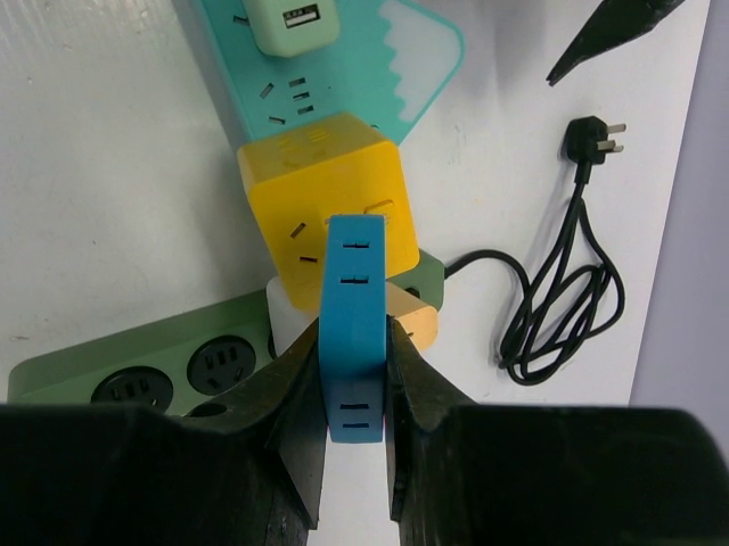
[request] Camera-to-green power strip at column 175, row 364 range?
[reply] ~8.9 in
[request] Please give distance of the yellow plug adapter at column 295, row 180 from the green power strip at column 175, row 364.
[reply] ~5.0 in
